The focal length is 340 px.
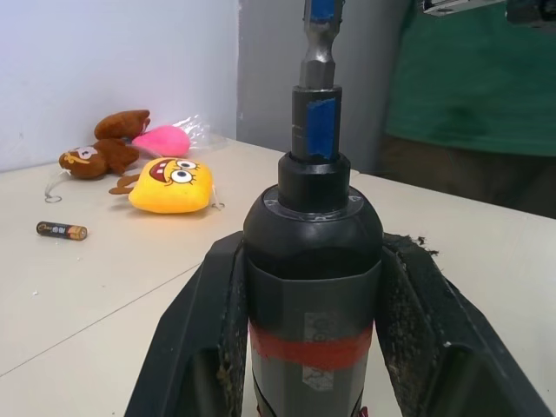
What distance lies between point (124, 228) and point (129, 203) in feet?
0.220

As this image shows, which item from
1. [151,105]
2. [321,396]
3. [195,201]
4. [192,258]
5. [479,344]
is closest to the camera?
[479,344]

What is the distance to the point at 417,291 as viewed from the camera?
0.067m

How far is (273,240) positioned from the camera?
0.076 meters

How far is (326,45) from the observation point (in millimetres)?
69

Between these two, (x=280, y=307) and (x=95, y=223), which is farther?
(x=95, y=223)

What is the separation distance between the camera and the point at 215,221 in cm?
40.0

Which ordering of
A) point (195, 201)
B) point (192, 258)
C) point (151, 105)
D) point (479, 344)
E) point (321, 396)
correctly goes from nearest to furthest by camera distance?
1. point (479, 344)
2. point (321, 396)
3. point (192, 258)
4. point (195, 201)
5. point (151, 105)

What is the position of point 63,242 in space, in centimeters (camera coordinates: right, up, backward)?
(-20.9, -3.1, -33.6)

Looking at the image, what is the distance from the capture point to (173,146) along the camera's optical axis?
57.8cm

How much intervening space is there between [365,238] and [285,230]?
0.70 inches

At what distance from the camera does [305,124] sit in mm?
72

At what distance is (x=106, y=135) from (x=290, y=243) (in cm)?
55.5

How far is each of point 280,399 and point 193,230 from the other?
298 millimetres

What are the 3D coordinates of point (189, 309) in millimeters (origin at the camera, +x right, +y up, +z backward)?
(-17, -19, -66)

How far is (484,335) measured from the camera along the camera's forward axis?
0.062 m

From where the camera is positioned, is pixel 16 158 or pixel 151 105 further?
pixel 151 105

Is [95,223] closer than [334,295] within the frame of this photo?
No

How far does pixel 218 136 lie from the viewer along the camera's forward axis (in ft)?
2.426

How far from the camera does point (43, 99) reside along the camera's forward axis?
0.506 meters

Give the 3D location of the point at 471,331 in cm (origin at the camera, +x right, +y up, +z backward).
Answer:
(3.6, -2.2, -6.2)

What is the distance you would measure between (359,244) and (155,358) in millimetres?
46
